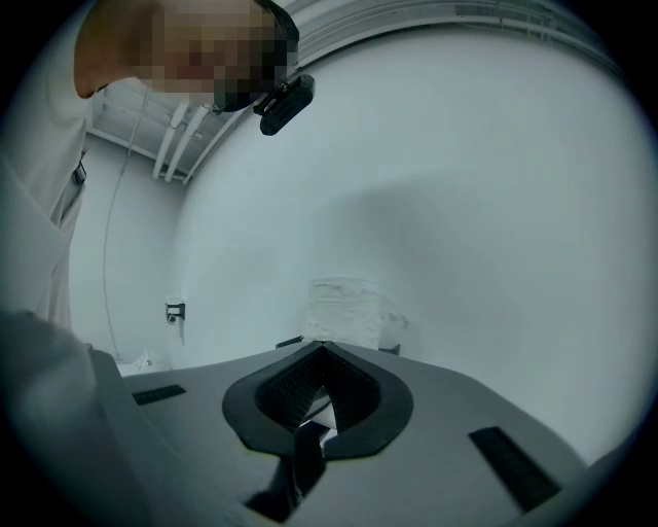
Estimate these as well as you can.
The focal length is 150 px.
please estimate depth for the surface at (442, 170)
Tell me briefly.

Estimated at 21.3 centimeters.

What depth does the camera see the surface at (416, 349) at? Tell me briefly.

Around 19.2 centimeters.

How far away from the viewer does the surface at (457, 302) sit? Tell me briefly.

About 17.8 centimeters.

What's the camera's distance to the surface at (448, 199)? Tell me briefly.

Depth: 20.4 centimeters.

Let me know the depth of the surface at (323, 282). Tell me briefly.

Roughly 17.7 centimeters from the viewpoint.

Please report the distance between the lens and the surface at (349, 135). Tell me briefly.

I'd estimate 32.6 centimeters.

